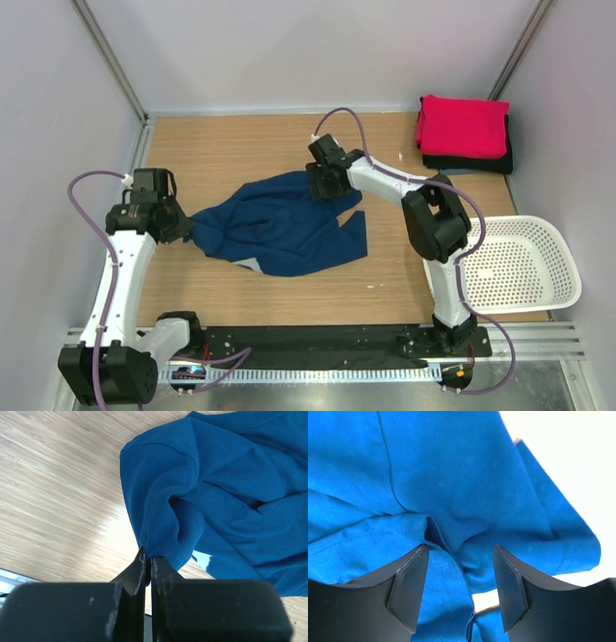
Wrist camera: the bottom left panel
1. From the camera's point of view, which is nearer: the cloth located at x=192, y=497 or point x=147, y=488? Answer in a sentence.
The closer one is point x=147, y=488.
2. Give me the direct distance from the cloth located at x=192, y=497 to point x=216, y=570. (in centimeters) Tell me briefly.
Straight line: 14.5 cm.
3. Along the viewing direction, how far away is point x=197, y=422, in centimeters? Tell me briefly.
24.3 cm.
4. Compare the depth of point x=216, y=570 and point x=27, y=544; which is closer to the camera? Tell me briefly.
Looks like point x=27, y=544.
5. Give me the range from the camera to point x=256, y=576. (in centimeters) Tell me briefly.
Looks like 34.1 cm.
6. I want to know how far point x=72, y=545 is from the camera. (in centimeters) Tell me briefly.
Close to 29.3 cm.
